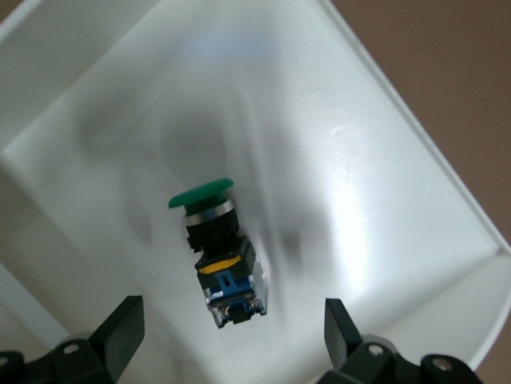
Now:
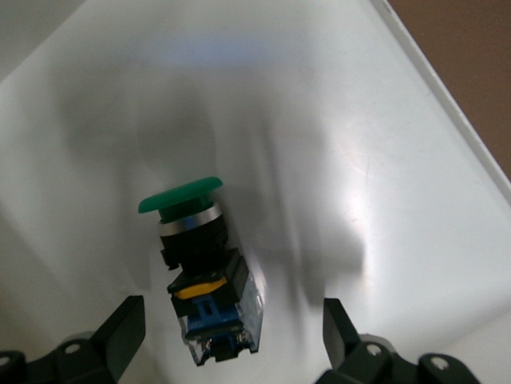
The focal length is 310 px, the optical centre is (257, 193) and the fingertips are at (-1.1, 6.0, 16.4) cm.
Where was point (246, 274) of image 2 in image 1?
[254, 256]
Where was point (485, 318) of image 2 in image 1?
[444, 286]
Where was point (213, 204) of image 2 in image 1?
[227, 199]
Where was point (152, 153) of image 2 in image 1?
[173, 160]
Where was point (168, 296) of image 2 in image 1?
[195, 272]
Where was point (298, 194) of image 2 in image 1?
[293, 190]
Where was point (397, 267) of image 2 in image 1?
[374, 246]
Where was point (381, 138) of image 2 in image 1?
[357, 144]
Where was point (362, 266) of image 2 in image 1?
[346, 246]
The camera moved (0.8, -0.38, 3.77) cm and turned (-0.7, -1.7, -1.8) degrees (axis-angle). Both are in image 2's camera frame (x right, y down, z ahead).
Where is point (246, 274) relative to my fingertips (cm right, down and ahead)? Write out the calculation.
Same point in image 1: (254, 256)
Lens distortion: small
Without the rotation = (254, 256) rotated by (0.7, 1.7, 1.8) degrees = (261, 252)
Disparity in y = 252 - 274 = -22 px
Pixels from centre = 252 - 193 = 59 px
Depth = (focal length * move down - pixels from centre * move ahead) / disparity = (310 * (-0.38) - 59 * 3.77) / (-22) = (-117.8 - 222.43) / (-22) = -340.23 / (-22) = 15.5 cm
Right of the camera = (x - centre x) * depth / focal length = (246 - 257) * 15.5 / 310 = -0.6 cm
Down from the camera = (y - centre y) * depth / focal length = (274 - 193) * 15.5 / 310 = 4.0 cm
From the fingertips = (right, down, depth) - fingertips = (-0.6, 4.0, 15.5) - (-1.1, 6.0, 16.4) = (0.5, -2.0, -0.9) cm
Would the fingertips close on that exact spot? no
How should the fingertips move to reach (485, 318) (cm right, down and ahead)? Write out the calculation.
Same point in image 1: (444, 286)
Lens distortion: small
Without the rotation = (444, 286) rotated by (0.7, 1.7, 1.8) degrees = (453, 290)
Disparity in x = 453 - 485 = -32 px
Pixels from centre = 453 - 257 = 196 px
Depth = (focal length * move right - pixels from centre * move ahead) / disparity = (310 * 0.8 - 196 * 3.77) / (-32) = (248 - 738.92) / (-32) = -490.92 / (-32) = 15.3 cm
Right of the camera: about 11.4 cm
Down from the camera: about 6.3 cm
From the fingertips = (right, down, depth) - fingertips = (11.4, 6.3, 15.3) - (-1.1, 6.0, 16.4) = (12.5, 0.3, -1.1) cm
Would the fingertips close on that exact spot? no
